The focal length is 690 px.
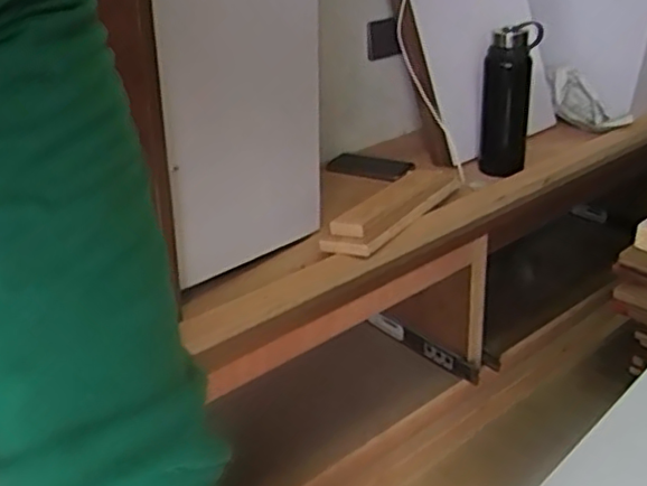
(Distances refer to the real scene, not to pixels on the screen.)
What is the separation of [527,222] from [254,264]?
0.48 meters

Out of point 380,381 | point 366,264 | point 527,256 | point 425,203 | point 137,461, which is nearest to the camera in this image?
point 137,461

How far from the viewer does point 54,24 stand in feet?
0.89

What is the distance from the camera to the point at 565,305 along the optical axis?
1.49 metres

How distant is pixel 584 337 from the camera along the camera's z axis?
1373 mm

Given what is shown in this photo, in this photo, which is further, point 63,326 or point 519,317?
point 519,317

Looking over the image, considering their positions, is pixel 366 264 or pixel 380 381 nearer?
pixel 366 264

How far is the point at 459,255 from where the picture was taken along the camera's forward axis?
109.7 cm

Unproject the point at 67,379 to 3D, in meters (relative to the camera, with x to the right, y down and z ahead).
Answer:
(-0.092, 0.049, 0.247)

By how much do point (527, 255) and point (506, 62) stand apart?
1.496 feet

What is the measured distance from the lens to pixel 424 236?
1.08 meters

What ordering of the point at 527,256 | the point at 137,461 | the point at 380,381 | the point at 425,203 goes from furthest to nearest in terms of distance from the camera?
the point at 527,256 → the point at 380,381 → the point at 425,203 → the point at 137,461

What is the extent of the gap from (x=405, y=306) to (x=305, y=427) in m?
0.30

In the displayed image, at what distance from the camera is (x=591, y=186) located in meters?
1.22

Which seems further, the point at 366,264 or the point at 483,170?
the point at 483,170

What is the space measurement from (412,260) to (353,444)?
34.4 centimetres

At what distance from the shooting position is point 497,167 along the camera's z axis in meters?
1.35

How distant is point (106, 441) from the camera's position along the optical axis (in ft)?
0.79

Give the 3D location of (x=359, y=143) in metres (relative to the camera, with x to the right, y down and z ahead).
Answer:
(0.082, -0.224, 1.559)

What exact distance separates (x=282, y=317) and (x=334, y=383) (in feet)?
1.28

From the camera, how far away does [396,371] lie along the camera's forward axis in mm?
1303

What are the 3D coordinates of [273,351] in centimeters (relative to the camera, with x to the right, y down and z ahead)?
(-7.0, 15.2, 97.2)

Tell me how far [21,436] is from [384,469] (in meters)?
0.99
